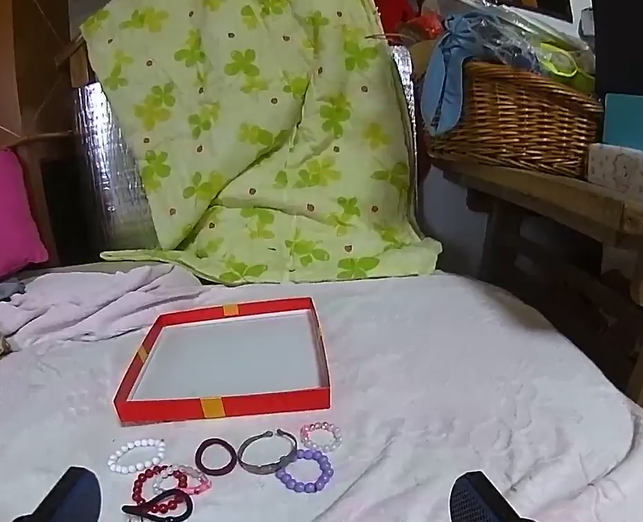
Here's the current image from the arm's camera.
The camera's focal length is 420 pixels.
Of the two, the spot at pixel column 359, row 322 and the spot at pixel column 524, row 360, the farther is the spot at pixel column 359, row 322.
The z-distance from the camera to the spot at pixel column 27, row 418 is 455mm.
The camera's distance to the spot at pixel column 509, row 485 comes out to 343mm.
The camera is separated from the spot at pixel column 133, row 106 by 1082mm.
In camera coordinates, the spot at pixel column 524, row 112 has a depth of 753mm.
